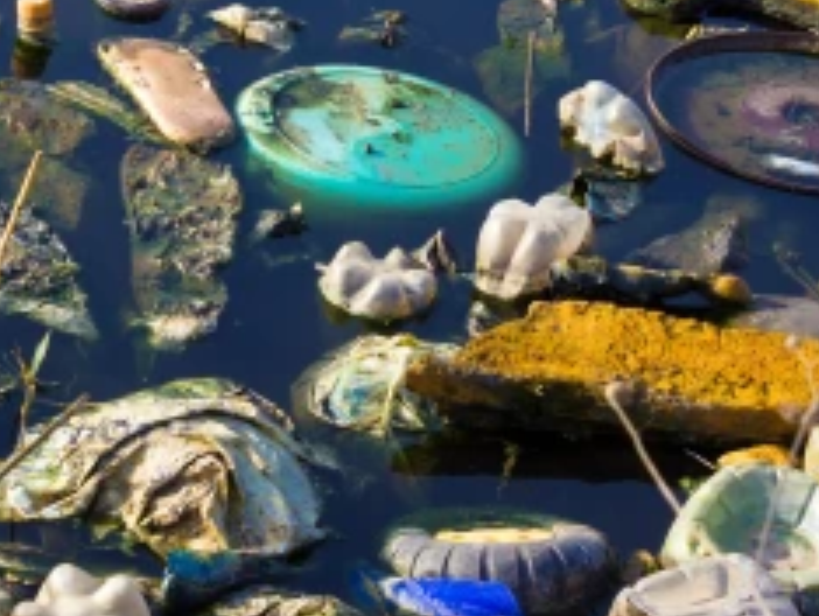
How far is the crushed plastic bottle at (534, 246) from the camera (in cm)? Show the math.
Endpoints: (476, 241), (592, 241)
Physical size ≈ 22.3 cm
Size in the image = 592 - 476 = 116 px
Focal length ≈ 2320 px
Distance from the camera = focal length · physical size / size in the image = 2320 · 22.3 / 116 = 446.0 cm
